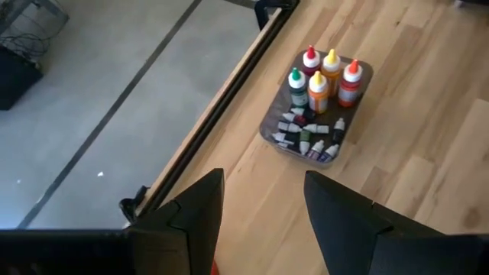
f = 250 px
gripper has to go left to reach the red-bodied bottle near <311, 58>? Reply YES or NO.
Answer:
NO
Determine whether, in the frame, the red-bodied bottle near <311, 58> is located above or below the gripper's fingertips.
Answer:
above
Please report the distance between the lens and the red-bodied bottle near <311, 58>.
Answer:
about 16.9in
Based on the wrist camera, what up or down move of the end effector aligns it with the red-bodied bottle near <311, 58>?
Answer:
up by 1.6in
